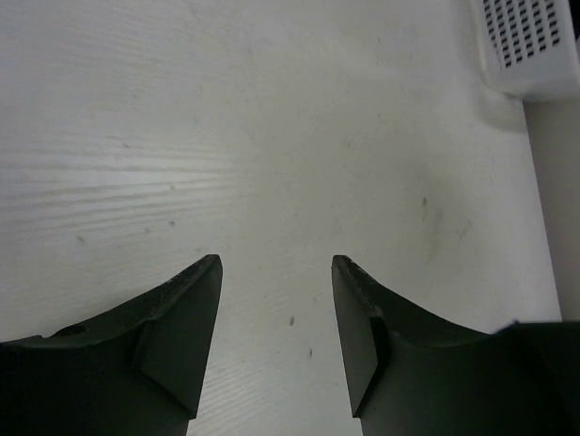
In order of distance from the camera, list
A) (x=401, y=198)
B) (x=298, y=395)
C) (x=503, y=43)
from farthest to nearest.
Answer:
(x=503, y=43), (x=401, y=198), (x=298, y=395)

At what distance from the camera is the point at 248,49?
23.8 centimetres

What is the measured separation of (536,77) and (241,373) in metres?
0.500

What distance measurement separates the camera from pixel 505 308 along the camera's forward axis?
0.462 metres

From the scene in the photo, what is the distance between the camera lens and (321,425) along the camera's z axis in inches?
9.40

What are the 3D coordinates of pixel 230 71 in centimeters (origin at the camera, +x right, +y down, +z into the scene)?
(-3.7, -9.1, 22.7)

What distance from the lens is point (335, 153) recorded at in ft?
0.922

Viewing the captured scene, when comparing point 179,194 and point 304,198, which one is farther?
point 304,198

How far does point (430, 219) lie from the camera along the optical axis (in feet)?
1.191

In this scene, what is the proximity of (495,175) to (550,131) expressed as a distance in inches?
9.48

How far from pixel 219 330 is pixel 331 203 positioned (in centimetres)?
12.3

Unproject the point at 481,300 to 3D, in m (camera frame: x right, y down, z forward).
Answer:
(0.220, 0.095, 0.419)

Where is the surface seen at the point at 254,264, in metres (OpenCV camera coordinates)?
(-0.022, 0.028, 0.220)

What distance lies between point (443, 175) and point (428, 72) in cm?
11.3

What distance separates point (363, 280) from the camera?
0.365 feet

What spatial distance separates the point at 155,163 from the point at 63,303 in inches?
3.08

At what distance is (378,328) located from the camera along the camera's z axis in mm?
78

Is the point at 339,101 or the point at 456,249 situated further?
the point at 456,249

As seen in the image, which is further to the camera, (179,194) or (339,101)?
(339,101)

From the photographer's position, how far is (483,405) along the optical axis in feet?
0.141

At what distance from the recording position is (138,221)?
0.179m

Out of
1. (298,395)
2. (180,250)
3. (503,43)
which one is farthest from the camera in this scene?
(503,43)

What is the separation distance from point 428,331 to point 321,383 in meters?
0.194
